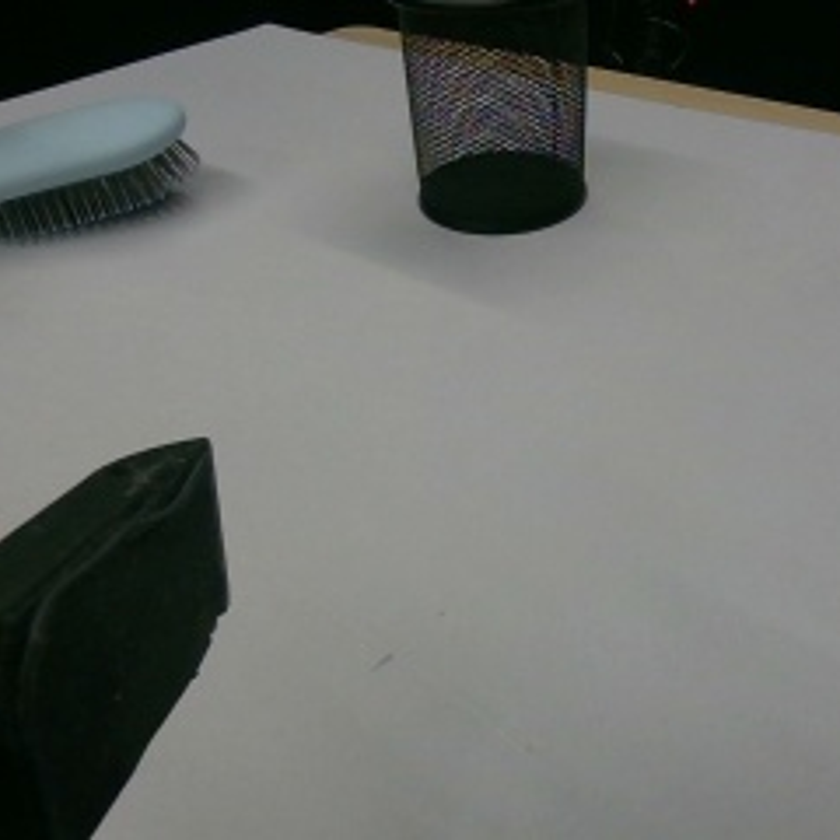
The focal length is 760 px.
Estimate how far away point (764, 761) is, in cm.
16.5
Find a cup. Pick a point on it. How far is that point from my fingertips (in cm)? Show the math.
Where the fingertips would meet: pixel (573, 463), depth ≈ 11.2 cm
Cup: pixel (495, 50), depth ≈ 29.8 cm
Ahead = object depth - fingertip depth = 29.8 - 11.2 = 18.6 cm
Right of the fingertips ≈ -1.6 cm
Down from the fingertips ≈ -15.1 cm
Total distance = √(ahead² + right² + down²) = √(18.6² + (-1.6)² + (-15.1)²) = 24.0 cm
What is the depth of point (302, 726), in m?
0.18
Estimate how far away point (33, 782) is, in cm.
5.5
